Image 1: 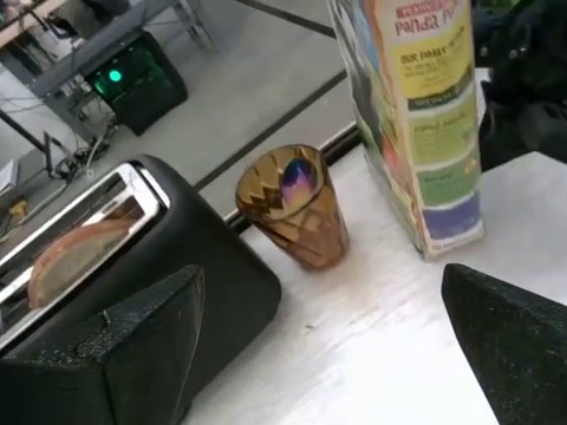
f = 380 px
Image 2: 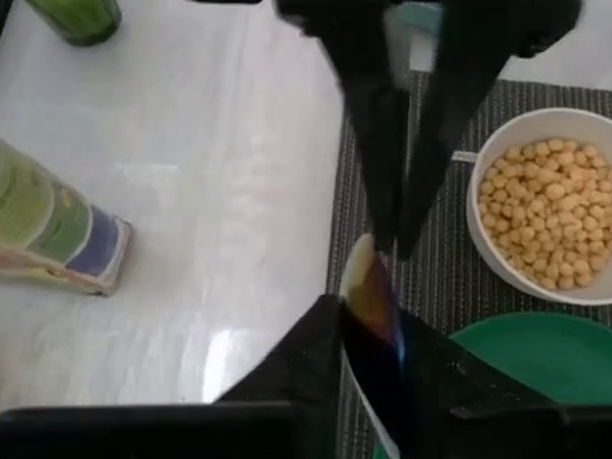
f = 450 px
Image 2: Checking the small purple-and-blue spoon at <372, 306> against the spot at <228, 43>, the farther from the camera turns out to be the spot at <228, 43>.
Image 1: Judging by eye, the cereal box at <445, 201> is 0.29 meters from the camera.
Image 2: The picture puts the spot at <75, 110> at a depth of 0.41 meters.
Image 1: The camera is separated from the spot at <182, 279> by 0.09 meters.
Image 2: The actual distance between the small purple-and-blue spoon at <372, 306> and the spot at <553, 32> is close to 0.08 meters.
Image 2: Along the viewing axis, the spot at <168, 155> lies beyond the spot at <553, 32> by 0.29 meters.
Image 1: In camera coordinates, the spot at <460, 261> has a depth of 0.35 meters.
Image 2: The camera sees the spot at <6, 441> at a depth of 0.04 meters.
